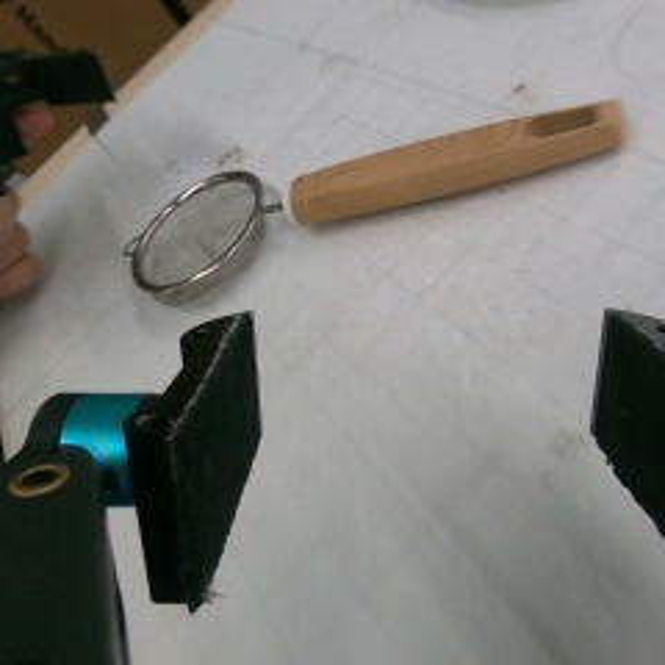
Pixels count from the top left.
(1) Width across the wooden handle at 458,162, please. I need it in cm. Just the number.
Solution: 2
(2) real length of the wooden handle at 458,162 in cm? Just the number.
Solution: 12
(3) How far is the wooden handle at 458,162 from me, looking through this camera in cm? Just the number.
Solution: 20
